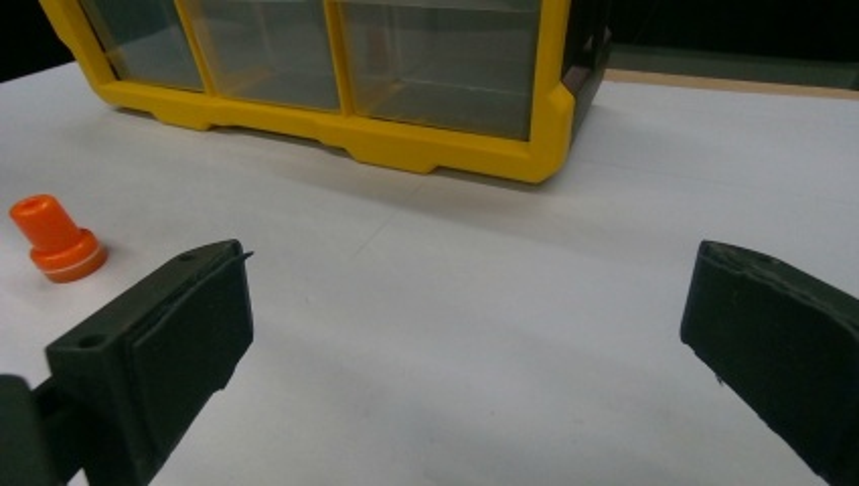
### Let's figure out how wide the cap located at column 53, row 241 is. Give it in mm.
24 mm

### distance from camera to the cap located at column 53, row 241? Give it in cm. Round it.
20 cm

